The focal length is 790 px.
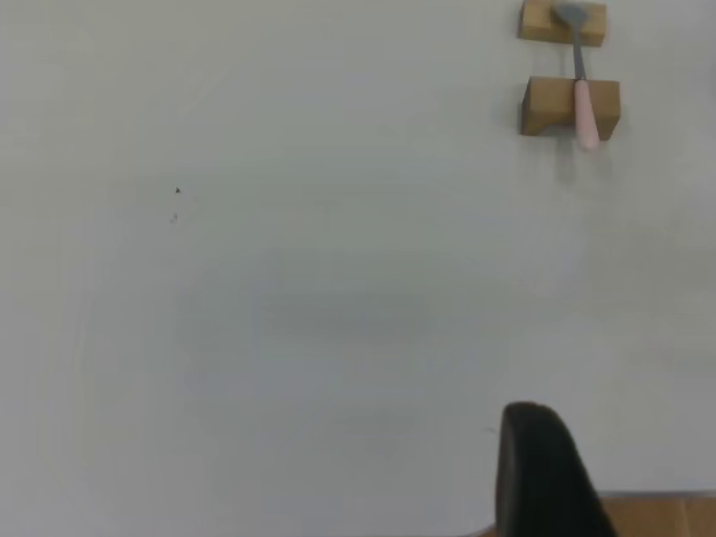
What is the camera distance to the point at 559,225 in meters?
0.538

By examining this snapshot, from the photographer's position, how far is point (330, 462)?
46.7cm

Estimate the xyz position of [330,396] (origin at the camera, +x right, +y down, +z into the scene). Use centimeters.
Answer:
(-1.7, 7.9, 48.5)

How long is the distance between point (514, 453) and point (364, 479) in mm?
368

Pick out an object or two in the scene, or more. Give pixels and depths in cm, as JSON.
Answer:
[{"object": "pink spoon", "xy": [583, 109], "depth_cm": 53.3}]

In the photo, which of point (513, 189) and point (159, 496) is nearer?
point (159, 496)

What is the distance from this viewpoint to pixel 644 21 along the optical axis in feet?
2.024

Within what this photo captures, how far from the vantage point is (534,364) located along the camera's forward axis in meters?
0.494

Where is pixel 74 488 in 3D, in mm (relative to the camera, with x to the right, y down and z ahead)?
(-165, 128, 462)

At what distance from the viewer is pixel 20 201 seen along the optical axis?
1.798 ft

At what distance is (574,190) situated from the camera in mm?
550

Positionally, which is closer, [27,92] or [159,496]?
[159,496]

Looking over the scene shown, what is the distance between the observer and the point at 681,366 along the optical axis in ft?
1.617

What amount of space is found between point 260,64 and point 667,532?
1121 mm

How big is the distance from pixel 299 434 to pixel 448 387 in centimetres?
9.5

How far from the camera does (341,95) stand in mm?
588

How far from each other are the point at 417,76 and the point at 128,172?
222 mm

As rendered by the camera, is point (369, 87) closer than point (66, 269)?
No
